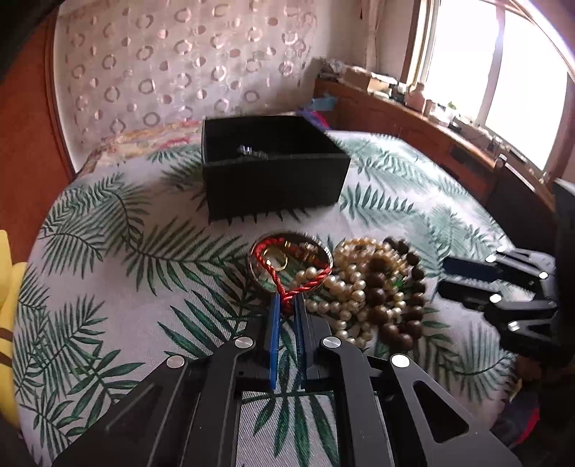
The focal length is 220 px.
How do the spot at pixel (359, 353) and the spot at pixel (109, 234) compare, which is closer to the camera?
spot at pixel (359, 353)
How do the spot at pixel (345, 245) and the spot at pixel (330, 387) compare, which is closer to the camera?
spot at pixel (330, 387)
How do the spot at pixel (302, 365) and the spot at pixel (332, 90) compare, which is closer to the camera?
spot at pixel (302, 365)
Straight-line distance, the spot at pixel (109, 234) to the spot at pixel (330, 387)? Use millimeters. Roughly is fine. Number only.
222
From the camera, how far is the spot at pixel (282, 86)? Use millimeters. Roughly is fine. Number only.
1695
How far does the spot at pixel (282, 86) sit from the spot at pixel (359, 353)? Use millimeters. Roughly is fine. Number only.
2235
